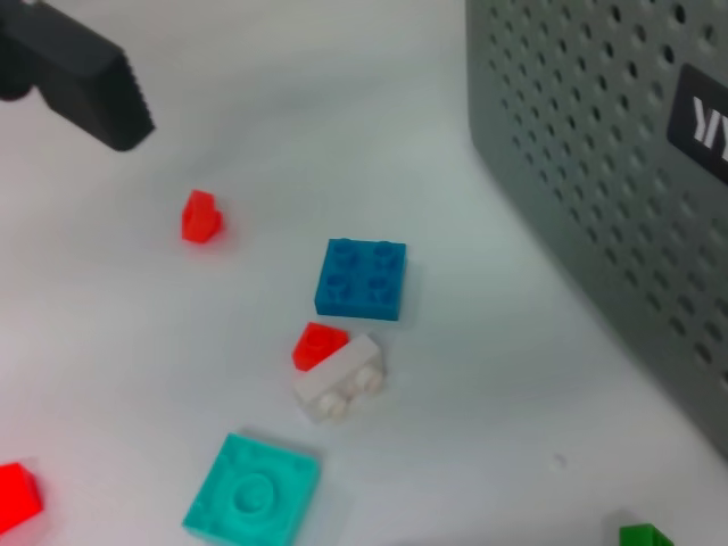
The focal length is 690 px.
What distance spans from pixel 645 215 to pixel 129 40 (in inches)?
12.58

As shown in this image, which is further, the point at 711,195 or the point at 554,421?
the point at 554,421

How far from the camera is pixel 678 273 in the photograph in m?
0.183

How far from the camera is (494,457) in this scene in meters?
0.219

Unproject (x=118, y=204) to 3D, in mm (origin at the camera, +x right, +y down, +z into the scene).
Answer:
(-113, -33, 311)

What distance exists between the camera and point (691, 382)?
197 millimetres

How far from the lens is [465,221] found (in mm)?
284

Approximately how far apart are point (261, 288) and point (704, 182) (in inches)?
6.56

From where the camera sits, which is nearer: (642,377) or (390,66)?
(642,377)

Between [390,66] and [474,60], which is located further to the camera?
[390,66]

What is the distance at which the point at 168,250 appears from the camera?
290 millimetres

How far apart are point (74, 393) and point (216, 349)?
0.052 metres

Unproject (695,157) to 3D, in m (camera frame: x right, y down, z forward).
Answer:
(0.075, -0.028, 0.160)

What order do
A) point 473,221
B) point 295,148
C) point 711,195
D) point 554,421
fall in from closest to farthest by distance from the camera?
point 711,195, point 554,421, point 473,221, point 295,148

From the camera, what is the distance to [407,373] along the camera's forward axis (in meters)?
0.242

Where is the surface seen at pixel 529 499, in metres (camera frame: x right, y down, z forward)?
(0.048, 0.067, 0.210)

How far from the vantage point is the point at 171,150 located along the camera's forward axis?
331 mm

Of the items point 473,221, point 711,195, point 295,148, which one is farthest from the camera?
point 295,148

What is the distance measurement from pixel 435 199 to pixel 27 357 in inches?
6.77

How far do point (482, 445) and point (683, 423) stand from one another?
6.3 centimetres

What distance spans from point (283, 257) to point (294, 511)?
0.361 ft

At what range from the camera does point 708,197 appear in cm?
16.1

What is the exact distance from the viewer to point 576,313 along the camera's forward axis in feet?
0.820
